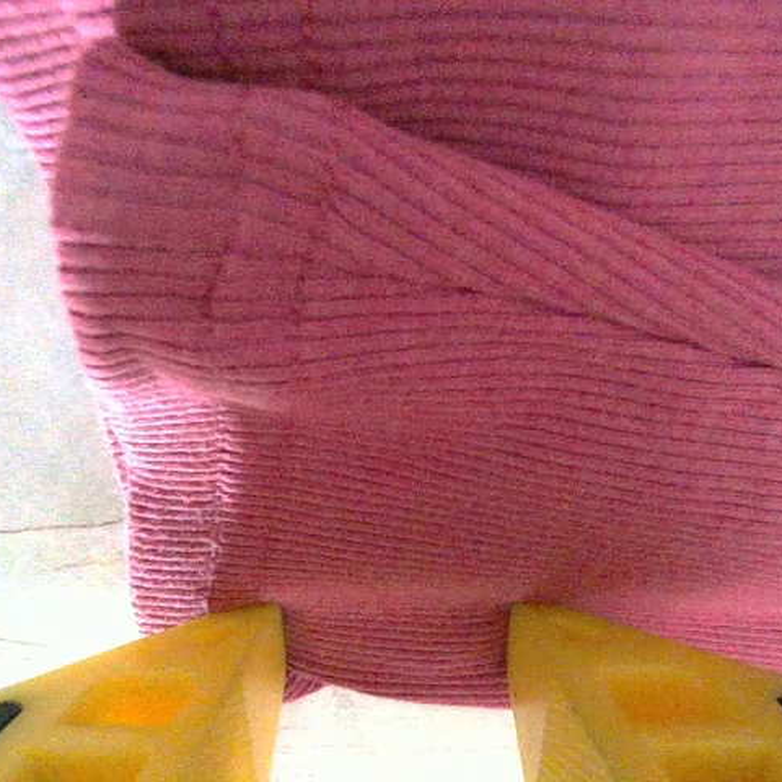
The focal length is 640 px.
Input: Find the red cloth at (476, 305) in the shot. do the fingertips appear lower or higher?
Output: Lower.
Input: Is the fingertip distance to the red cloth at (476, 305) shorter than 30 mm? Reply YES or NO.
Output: NO.
